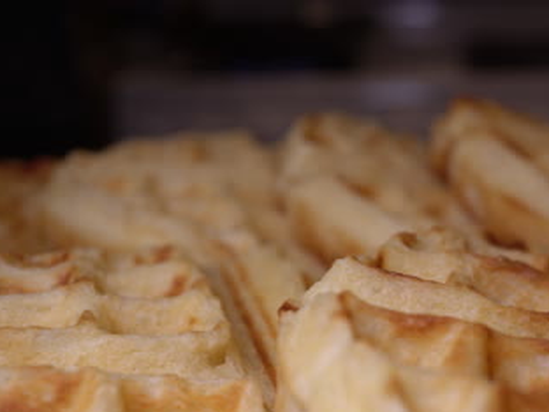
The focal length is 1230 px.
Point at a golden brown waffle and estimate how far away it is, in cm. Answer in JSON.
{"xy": [192, 220], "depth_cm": 43.9}
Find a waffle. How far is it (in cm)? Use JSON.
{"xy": [541, 182], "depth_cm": 42.5}
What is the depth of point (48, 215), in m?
0.441
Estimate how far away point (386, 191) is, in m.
0.443
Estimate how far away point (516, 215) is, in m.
0.422
